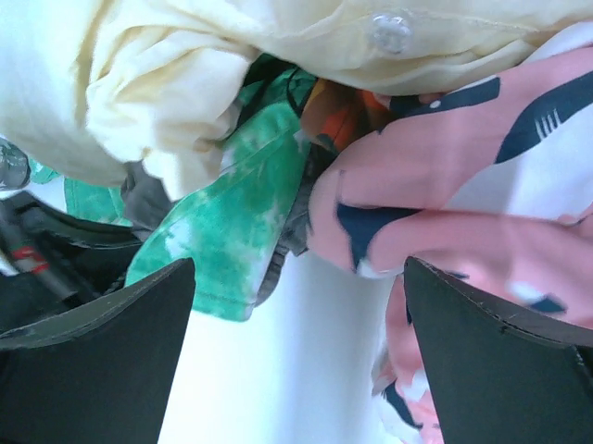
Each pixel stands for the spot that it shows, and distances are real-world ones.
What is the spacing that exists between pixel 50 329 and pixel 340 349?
0.298 meters

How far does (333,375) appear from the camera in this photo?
346mm

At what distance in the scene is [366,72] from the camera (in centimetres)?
16.4

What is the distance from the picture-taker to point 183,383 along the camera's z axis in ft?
1.322

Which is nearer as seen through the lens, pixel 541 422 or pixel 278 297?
pixel 541 422

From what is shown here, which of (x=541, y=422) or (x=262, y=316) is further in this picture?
(x=262, y=316)

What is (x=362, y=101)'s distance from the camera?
18.9cm

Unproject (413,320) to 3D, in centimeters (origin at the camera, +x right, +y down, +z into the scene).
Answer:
(4.3, 3.7, 13.9)

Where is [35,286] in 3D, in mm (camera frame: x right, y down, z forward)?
(-168, 39, 227)

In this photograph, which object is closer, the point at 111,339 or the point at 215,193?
the point at 111,339

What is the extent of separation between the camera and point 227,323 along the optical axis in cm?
38.5

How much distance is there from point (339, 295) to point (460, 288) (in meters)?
0.243

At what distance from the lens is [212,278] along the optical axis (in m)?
0.240

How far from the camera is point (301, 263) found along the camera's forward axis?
357mm

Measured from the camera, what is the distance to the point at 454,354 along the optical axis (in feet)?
0.335

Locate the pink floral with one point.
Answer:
[482,222]

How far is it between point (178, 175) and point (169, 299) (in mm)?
77

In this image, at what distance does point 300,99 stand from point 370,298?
0.678 feet
